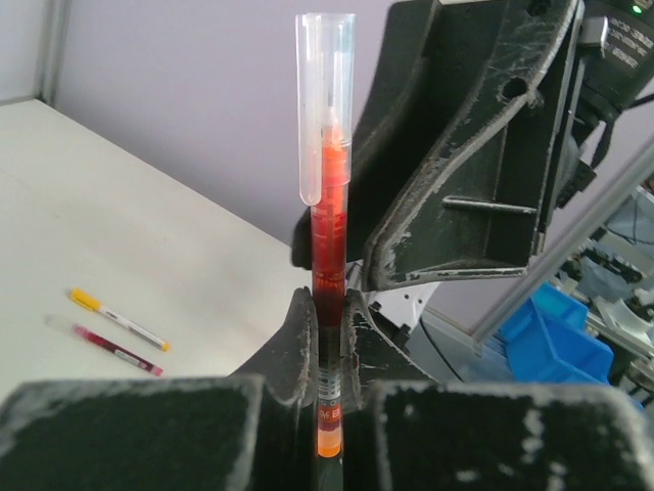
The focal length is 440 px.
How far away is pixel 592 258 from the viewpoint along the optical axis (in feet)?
4.136

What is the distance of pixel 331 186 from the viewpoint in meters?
0.110

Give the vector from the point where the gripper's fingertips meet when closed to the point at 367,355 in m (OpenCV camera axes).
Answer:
(0.006, 0.004, -0.061)

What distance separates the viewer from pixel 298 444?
52mm

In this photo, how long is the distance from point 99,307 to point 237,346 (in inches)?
7.26

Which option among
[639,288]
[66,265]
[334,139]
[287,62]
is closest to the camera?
[334,139]

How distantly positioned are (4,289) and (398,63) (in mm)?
560

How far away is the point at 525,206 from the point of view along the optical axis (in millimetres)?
158

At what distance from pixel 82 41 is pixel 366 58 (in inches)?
21.88

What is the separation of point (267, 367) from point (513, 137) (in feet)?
0.412

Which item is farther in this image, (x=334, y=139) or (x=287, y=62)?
(x=287, y=62)

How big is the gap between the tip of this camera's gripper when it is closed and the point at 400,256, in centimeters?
3.7

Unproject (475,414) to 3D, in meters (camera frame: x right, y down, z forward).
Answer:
(0.011, 0.013, 0.032)

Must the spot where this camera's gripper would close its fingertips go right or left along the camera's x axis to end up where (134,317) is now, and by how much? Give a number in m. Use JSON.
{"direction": "left", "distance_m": 0.254}

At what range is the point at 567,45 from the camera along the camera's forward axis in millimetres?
150

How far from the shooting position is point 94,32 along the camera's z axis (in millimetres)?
839

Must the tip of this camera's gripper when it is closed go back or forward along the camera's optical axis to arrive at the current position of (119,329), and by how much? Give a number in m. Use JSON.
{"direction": "forward", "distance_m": 0.404}

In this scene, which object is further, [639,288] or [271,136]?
[639,288]

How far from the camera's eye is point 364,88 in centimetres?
76.6

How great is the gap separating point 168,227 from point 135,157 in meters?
0.216

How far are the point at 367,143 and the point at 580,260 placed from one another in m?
1.340

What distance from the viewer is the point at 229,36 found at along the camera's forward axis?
78.1 cm

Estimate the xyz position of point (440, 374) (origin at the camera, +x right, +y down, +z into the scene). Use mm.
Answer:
(204, 231, 776)

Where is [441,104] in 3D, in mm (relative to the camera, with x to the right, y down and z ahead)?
(42, -52, 161)

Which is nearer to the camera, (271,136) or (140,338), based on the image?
(140,338)

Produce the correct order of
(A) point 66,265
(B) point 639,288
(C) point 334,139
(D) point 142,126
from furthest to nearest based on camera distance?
(B) point 639,288 → (D) point 142,126 → (A) point 66,265 → (C) point 334,139

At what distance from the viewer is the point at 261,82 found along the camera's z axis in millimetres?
804
